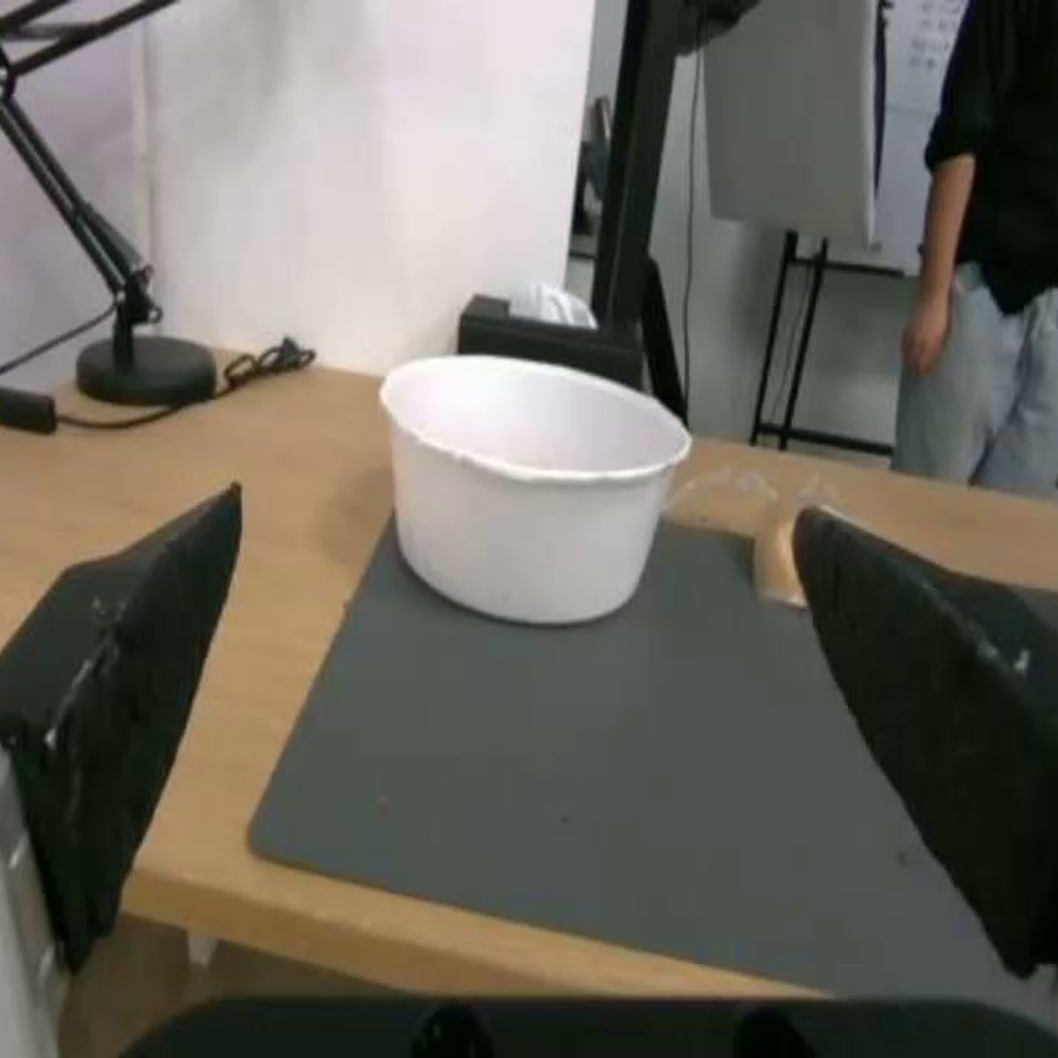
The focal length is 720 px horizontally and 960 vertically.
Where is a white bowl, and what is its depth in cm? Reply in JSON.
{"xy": [575, 443], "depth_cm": 61.5}
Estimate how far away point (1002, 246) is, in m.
1.624
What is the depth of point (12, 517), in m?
0.534
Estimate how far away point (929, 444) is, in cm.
178.9
